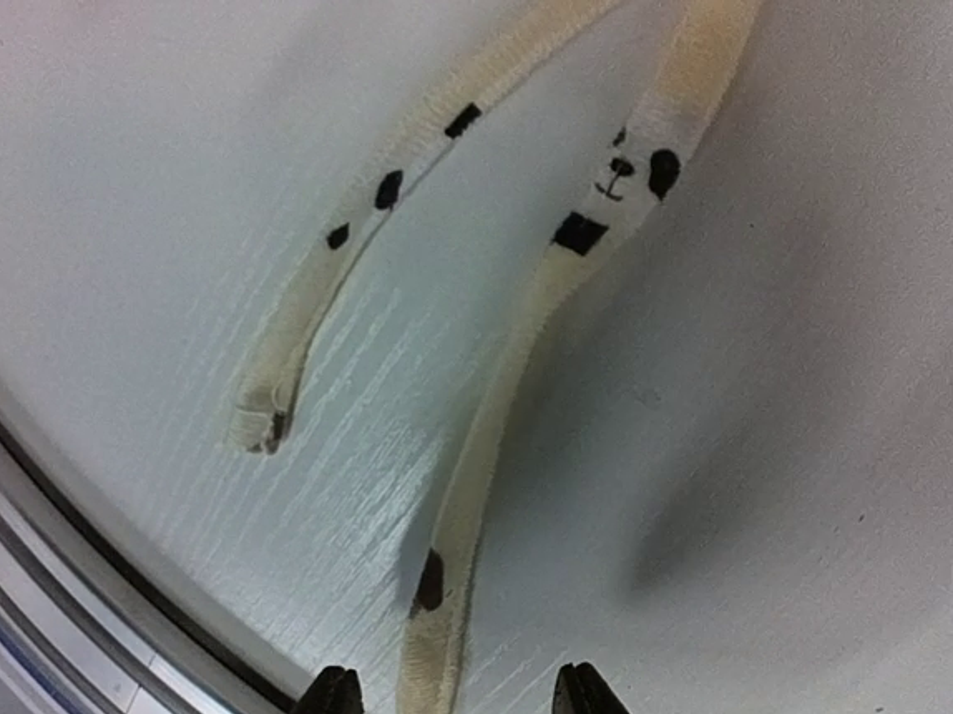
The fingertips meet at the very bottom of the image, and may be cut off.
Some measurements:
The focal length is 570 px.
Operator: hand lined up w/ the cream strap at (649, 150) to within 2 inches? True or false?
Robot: False
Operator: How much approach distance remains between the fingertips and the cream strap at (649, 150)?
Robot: 3.1 centimeters.
